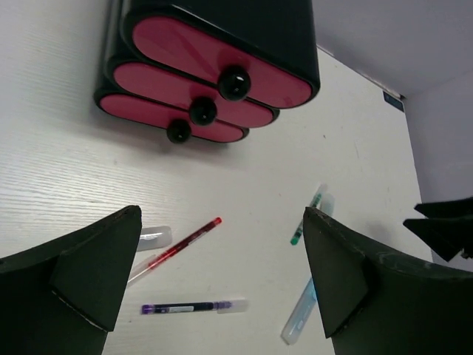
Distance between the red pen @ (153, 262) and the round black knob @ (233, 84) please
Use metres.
0.214
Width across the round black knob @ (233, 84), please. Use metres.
0.029
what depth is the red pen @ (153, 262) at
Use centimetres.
33.1
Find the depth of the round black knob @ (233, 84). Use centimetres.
25.2
